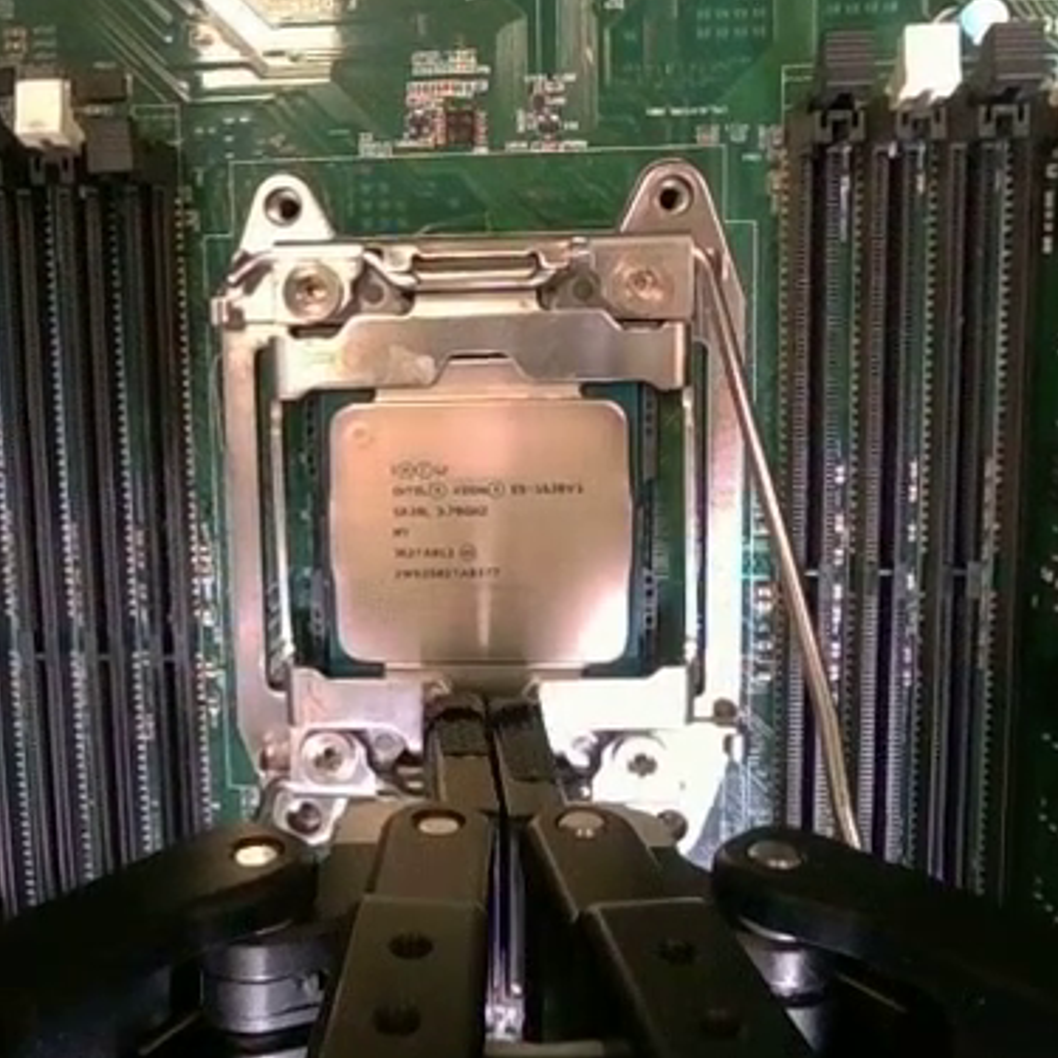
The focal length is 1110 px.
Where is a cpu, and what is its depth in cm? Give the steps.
Location: (475, 531)
Edge pixels: (328, 530), (633, 530)
Apparent span = 633 - 328 = 305 px
True span ≈ 4.4 cm
Depth = focal length × true span / apparent span = 1110 × 4.4 / 305 = 16.0 cm
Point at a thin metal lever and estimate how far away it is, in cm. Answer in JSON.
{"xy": [797, 607], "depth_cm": 16.1}
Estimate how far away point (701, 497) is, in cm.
16.1
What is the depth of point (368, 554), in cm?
16.1
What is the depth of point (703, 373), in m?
0.159
